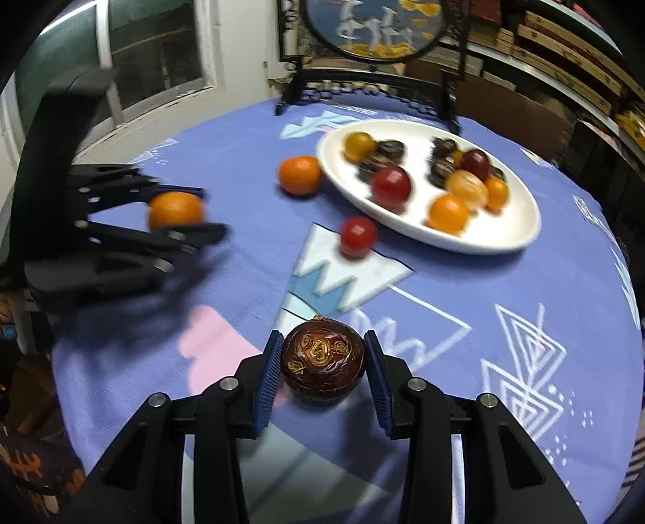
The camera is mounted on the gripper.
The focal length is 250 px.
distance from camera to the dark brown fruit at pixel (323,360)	103mm
